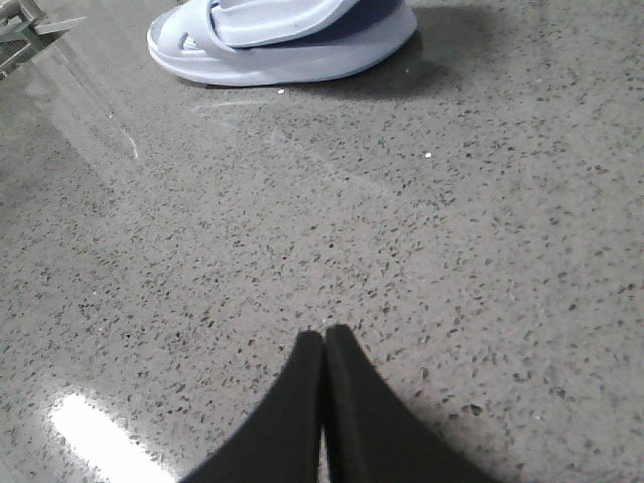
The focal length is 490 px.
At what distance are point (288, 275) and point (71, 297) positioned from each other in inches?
5.17

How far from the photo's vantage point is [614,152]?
18.8cm

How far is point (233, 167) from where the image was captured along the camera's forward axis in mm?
293

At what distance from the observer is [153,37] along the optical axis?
1.370ft

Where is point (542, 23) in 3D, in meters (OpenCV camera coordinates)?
(0.118, -0.113, 0.270)

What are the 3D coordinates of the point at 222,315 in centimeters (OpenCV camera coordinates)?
(-4.4, 3.6, 21.0)

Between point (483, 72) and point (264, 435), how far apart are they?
23.7 centimetres

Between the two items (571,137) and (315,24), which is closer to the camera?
(571,137)

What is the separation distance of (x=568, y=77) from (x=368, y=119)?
0.098 metres

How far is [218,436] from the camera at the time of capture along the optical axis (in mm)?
170

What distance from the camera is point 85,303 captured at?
25.6 cm

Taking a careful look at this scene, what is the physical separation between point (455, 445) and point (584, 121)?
0.471 feet

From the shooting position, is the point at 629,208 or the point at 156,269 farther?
the point at 156,269

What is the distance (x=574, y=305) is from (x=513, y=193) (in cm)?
5.5

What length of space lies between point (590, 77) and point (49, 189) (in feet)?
1.198

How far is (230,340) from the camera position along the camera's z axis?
19.8 cm

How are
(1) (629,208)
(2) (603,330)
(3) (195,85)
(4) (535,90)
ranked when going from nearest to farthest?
1. (2) (603,330)
2. (1) (629,208)
3. (4) (535,90)
4. (3) (195,85)

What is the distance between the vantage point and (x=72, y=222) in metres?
0.325

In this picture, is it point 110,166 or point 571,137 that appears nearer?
point 571,137

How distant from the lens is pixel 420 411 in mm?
148

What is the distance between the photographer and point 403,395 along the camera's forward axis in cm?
15.4

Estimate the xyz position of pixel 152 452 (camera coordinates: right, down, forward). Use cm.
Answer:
(-6.1, 7.8, 17.6)

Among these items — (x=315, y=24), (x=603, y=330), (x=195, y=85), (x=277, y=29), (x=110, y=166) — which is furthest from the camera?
(x=195, y=85)
